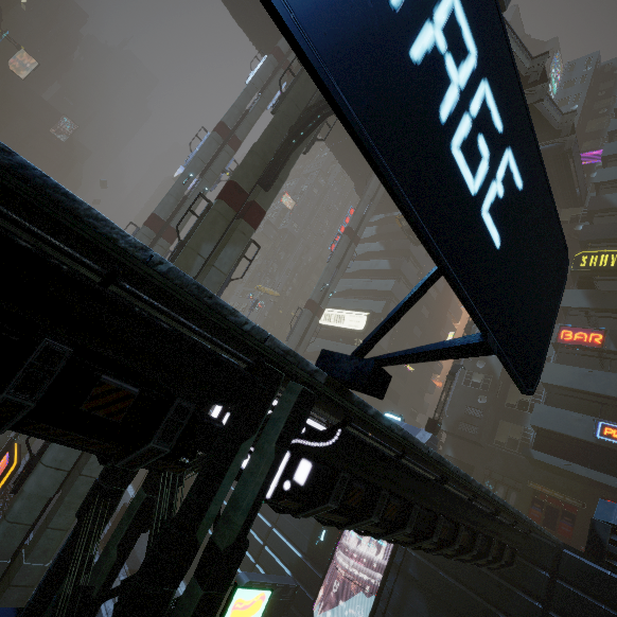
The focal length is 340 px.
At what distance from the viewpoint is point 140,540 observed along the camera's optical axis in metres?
22.6

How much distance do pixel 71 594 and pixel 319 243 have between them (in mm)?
68115

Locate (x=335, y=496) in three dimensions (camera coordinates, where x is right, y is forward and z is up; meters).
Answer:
(0.41, 5.35, -2.95)

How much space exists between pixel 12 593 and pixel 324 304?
27.5m

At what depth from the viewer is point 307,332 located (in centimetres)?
3258

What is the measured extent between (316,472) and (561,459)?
22309mm

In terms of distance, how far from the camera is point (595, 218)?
2752 centimetres

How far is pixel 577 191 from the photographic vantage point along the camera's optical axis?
99.6 ft

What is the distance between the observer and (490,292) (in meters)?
3.00

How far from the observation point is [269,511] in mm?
19807

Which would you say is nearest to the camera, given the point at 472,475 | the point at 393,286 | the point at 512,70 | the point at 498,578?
the point at 512,70

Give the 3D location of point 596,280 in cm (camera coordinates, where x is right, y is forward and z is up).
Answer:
(2048, 2501, 202)

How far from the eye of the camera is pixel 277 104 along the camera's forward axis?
1612 centimetres

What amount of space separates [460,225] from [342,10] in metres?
1.56

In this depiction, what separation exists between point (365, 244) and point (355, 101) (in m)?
46.5

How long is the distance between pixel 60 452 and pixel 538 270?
14.1 metres

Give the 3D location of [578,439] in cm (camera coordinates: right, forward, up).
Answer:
(1604, 2086, -781)

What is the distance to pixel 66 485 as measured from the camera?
11798 millimetres

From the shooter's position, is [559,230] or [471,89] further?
[559,230]

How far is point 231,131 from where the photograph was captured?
25729 mm

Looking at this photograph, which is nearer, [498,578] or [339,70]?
[339,70]

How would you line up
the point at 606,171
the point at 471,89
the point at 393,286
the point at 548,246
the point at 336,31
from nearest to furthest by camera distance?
the point at 336,31, the point at 471,89, the point at 548,246, the point at 606,171, the point at 393,286
